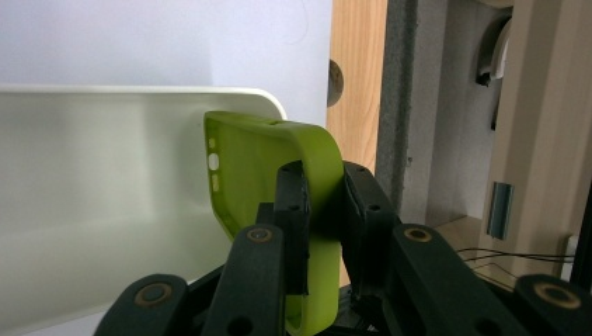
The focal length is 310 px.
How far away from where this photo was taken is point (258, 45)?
0.25m

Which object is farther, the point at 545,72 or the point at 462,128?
the point at 462,128

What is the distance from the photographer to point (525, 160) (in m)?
1.06

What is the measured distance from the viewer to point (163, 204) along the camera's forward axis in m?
0.23

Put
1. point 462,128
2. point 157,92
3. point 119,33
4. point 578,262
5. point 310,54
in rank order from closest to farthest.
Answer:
1. point 157,92
2. point 119,33
3. point 310,54
4. point 578,262
5. point 462,128

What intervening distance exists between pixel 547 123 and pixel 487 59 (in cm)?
78.2

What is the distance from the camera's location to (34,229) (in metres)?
0.19

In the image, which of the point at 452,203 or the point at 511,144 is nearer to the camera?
the point at 511,144

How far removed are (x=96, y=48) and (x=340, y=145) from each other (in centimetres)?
23.7

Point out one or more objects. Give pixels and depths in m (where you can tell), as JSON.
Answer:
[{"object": "long white bin", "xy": [83, 183], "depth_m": 0.197}, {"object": "lime-green phone case", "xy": [279, 165]}]

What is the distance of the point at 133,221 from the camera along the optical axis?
0.716 ft

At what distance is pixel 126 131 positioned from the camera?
0.674ft

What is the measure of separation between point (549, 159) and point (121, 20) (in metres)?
1.25

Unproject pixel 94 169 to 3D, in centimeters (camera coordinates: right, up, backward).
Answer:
(-13.2, -0.1, -19.9)

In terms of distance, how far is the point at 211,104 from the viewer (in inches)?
9.09

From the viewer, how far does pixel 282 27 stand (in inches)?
10.14

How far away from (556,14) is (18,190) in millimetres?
1363

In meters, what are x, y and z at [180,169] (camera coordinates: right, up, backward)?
(-0.088, -0.001, -0.230)
